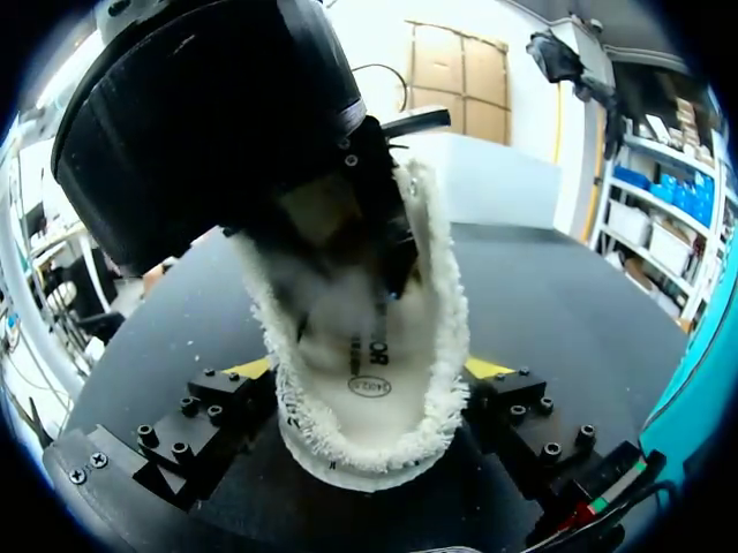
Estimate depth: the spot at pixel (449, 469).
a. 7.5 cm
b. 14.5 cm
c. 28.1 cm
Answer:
a.
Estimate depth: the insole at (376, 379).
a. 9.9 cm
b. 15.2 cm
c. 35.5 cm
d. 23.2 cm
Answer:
a.
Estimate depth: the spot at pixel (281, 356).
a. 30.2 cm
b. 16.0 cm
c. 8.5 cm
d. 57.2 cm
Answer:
c.
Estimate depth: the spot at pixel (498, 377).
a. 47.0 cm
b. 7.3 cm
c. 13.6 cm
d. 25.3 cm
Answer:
b.
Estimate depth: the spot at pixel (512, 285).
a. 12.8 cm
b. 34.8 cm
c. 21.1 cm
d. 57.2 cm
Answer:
c.
